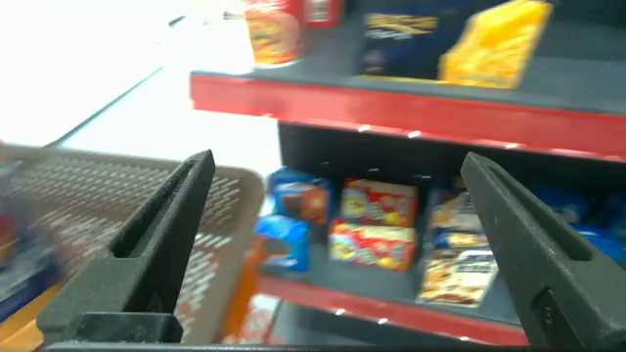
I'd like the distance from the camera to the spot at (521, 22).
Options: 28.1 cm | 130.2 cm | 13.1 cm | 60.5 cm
28.1 cm
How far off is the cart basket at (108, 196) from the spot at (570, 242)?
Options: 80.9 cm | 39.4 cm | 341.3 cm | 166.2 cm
39.4 cm
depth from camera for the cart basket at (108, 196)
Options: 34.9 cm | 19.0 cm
34.9 cm
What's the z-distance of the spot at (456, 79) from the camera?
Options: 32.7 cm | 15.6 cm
32.7 cm
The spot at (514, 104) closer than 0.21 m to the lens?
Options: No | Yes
No
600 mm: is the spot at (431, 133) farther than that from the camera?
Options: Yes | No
No
